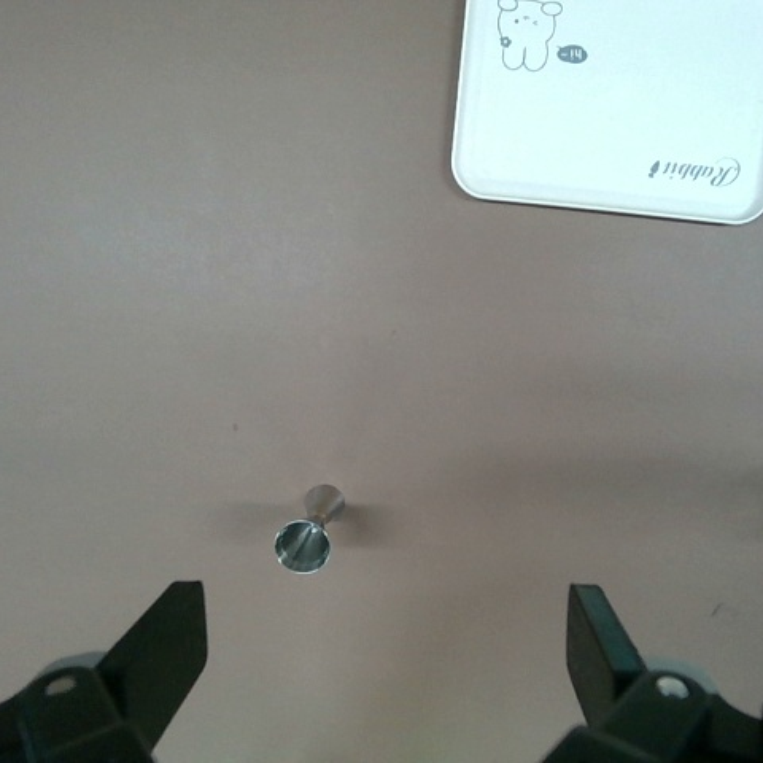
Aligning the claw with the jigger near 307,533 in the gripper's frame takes 0.091 m left and 0.094 m down.
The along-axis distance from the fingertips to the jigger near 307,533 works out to 0.359 m.
